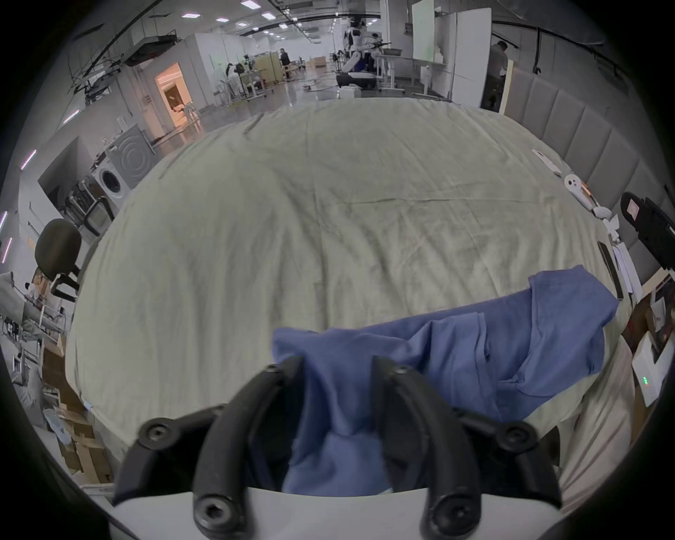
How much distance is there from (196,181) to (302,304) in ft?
1.51

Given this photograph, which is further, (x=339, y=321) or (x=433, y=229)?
(x=433, y=229)

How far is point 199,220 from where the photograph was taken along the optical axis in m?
0.31

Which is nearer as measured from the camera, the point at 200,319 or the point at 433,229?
the point at 200,319

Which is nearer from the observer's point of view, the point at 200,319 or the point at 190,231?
the point at 200,319

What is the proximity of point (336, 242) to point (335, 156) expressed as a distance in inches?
8.98

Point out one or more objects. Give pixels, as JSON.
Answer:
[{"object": "short-sleeved shirt", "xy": [511, 346]}]

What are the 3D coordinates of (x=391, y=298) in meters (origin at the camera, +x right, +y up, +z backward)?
(0.056, -0.029, -0.206)

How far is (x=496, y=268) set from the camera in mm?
211

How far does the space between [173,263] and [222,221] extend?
0.368 ft

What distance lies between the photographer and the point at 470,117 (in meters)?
0.53

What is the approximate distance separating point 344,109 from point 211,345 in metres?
0.78

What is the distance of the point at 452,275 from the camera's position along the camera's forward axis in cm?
21.3

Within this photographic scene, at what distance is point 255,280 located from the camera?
23.1 centimetres

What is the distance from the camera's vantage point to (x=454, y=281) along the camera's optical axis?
0.21 meters

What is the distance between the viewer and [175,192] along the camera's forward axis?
15.62 inches

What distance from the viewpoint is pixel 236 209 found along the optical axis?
1.009 feet

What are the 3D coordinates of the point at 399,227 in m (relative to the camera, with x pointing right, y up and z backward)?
(0.082, 0.057, -0.253)
